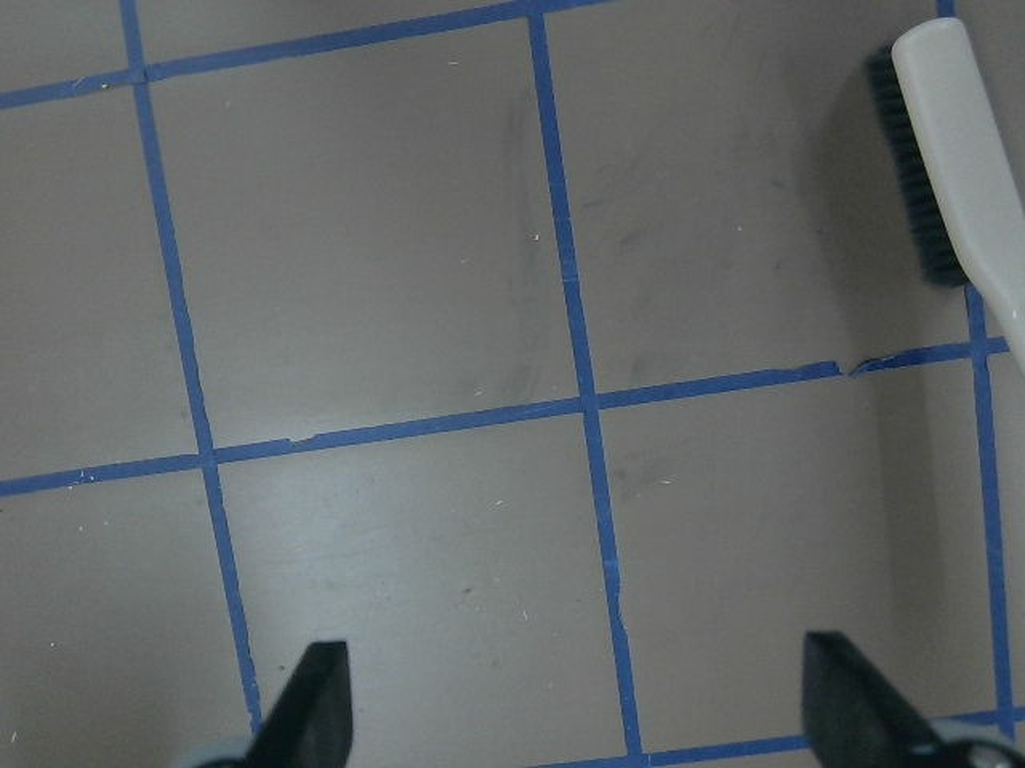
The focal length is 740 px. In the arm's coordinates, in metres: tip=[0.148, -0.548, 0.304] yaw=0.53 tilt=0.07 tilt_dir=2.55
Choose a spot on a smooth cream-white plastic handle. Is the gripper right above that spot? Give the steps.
Smooth cream-white plastic handle: at (934, 60)
Where the gripper would land: (555, 459)
Gap right in the image ≈ 0.203 m
Gap up in the image ≈ 0.215 m
Image right, in the arm's axes = (cos(yaw), sin(yaw)) = (cos(0.53), sin(0.53)) = (0.863, 0.506)
Image up, in the arm's axes = (-sin(yaw), cos(yaw)) = (-0.506, 0.863)
Move = gap right × image right + gap up × image up = 0.203 × (0.863, 0.506) + 0.215 × (-0.506, 0.863) = (0.066, 0.288) m
New position = tip + move = (0.148, -0.548) + (0.066, 0.288) = (0.214, -0.260) m
Length of the move = √(0.066² + 0.288²) = 0.295 m
Lined up (within 0.02 m)? 0.295 ≥ 0.02, so no
